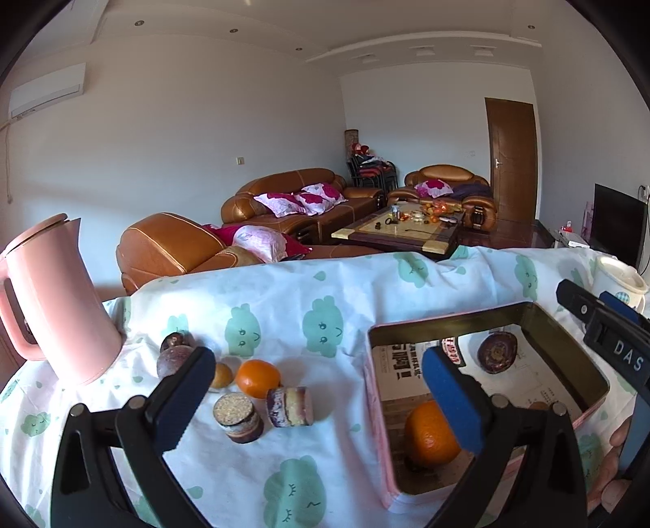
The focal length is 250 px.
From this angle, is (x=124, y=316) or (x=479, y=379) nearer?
(x=479, y=379)

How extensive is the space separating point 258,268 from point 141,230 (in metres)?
1.130

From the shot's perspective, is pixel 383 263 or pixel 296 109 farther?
pixel 296 109

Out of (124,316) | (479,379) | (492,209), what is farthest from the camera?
(492,209)

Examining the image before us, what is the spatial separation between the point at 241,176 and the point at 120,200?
1.419 m

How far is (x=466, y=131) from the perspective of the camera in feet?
9.932

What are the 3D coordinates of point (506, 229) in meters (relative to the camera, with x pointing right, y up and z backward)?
(2.846, 0.730, -2.910)

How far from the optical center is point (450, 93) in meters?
2.841

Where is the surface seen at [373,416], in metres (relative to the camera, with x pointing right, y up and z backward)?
(0.042, -0.103, -0.162)

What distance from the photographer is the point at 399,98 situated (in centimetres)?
336.7

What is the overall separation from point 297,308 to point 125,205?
2.242 meters

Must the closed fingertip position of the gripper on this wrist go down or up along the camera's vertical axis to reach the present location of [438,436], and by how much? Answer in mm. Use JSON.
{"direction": "down", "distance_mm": 57}

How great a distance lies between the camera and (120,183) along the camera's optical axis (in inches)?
60.53

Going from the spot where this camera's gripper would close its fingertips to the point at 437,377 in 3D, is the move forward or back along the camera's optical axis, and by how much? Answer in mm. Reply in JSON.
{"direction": "back", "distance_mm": 41}

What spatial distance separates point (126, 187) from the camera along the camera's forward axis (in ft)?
5.238

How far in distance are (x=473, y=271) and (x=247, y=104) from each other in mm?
3195

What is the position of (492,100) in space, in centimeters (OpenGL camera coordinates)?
(286.2, 290.7, -249.9)

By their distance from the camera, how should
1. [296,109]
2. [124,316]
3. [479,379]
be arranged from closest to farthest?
[479,379]
[124,316]
[296,109]

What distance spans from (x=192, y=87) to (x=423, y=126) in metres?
3.556

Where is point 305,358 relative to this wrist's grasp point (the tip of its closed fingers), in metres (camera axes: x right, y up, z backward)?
(-0.013, -0.047, -0.114)

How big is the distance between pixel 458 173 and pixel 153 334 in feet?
13.414

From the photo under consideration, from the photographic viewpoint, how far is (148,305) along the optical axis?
0.289 metres

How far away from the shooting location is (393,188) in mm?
3979

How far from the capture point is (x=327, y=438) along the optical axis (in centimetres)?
16.1

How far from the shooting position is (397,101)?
11.173 ft

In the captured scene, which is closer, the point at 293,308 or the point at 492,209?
the point at 293,308

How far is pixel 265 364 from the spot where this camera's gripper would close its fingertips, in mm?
101
